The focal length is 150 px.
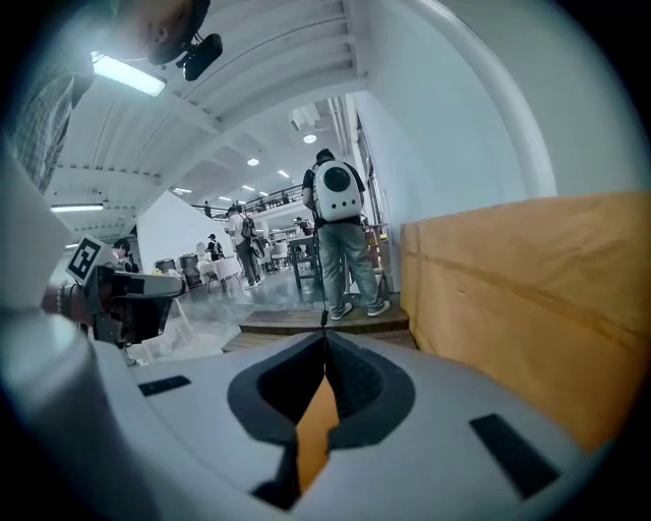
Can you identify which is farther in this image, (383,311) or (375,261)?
(375,261)

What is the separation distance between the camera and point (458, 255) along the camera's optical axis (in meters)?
0.541

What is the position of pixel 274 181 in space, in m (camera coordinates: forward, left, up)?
(6.357, 2.273, 3.472)

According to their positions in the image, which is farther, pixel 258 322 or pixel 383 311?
pixel 258 322

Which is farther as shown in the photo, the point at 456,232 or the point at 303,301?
the point at 303,301

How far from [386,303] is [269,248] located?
335.9cm

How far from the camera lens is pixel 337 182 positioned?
1.001 meters

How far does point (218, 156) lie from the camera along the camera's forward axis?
15.107 ft

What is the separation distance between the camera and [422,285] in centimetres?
93.3

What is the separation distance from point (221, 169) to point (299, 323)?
22.715ft

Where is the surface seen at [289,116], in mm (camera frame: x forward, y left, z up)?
(3597, 1055, 4274)

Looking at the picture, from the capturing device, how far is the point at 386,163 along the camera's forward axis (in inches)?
62.07

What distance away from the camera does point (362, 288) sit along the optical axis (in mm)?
1337

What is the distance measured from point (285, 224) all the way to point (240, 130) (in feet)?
17.543

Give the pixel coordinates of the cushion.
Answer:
[317, 423]

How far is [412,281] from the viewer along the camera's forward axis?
43.64 inches

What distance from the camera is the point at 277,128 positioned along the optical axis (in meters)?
4.286

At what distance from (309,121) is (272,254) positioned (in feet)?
15.534
